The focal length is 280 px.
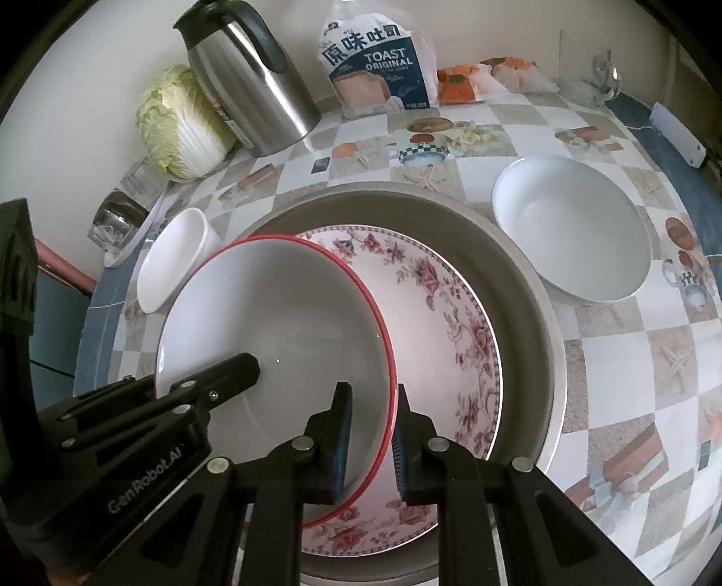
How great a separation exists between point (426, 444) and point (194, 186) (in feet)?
1.699

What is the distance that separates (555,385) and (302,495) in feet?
0.342

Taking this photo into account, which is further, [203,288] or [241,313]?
[241,313]

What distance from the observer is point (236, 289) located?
12.4cm

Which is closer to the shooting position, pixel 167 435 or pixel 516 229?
pixel 167 435

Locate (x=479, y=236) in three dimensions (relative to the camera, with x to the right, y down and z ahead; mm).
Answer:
(59, -42, 131)

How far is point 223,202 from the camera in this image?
1.055 ft

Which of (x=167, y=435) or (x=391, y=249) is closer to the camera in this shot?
(x=167, y=435)

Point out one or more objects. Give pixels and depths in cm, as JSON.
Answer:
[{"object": "shallow white bowl", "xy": [573, 235], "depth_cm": 14.6}, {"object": "floral plate", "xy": [451, 325], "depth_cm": 13.4}]

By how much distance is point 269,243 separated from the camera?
0.104m

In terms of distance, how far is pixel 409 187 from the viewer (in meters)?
0.152

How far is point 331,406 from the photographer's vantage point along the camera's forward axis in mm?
98

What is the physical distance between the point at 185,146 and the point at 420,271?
40.9 cm

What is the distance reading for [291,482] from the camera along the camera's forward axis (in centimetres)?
6.1

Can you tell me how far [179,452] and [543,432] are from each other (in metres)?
0.140

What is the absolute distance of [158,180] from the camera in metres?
0.429

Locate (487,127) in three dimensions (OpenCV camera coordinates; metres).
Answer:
(0.135, -0.211, 0.233)

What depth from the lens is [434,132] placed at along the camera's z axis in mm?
249
